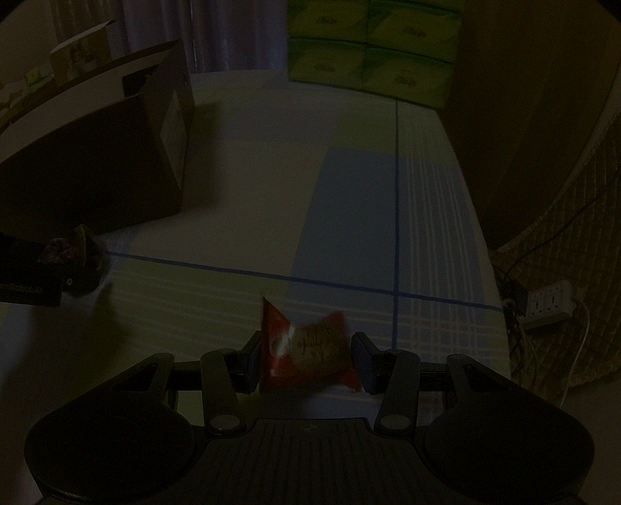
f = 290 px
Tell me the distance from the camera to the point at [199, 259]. 213 mm.
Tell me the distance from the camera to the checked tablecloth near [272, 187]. 259 mm.
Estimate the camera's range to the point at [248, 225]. 233 mm.
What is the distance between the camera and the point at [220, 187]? 259 mm.
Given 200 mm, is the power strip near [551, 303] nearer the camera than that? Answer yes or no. No.
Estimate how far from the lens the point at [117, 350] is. 169 mm.
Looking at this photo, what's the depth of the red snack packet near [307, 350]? 117 mm.
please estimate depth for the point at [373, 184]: 263 mm.
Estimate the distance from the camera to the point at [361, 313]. 189 mm.
